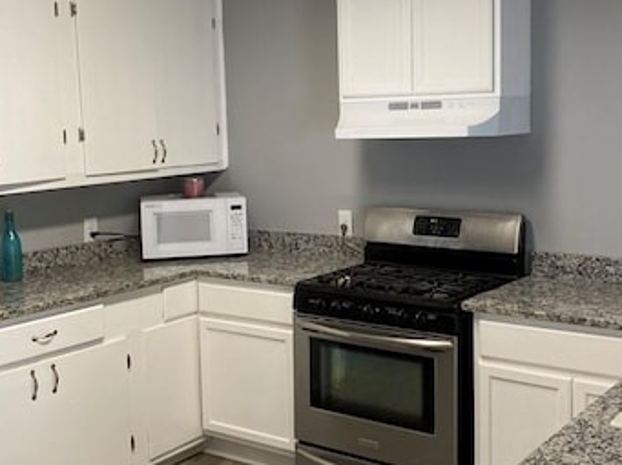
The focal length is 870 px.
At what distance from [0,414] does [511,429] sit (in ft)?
5.88

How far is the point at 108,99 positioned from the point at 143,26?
0.39 metres

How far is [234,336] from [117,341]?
1.72 ft

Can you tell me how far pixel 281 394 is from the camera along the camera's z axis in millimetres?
3639

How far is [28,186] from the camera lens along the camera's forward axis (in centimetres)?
348

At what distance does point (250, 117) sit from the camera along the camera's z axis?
4302 millimetres

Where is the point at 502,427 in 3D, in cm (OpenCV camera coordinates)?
(67, 68, 306)

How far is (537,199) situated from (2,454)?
223 centimetres

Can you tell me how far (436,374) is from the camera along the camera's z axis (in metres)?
3.11

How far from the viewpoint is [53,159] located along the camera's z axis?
3537 millimetres

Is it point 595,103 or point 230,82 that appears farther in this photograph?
point 230,82

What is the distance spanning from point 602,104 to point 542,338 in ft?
3.19

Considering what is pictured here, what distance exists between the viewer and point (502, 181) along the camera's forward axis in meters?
3.55

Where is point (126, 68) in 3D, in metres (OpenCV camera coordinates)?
(-0.82, -0.73, 3.83)

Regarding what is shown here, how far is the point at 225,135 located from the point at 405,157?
3.43 ft

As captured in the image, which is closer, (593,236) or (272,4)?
(593,236)

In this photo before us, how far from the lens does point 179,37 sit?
4.07 meters

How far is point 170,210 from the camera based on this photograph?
4.01 metres

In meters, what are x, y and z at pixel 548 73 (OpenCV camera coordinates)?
(0.93, -0.62, 3.39)

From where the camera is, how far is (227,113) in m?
4.39

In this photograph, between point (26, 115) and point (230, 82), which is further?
point (230, 82)
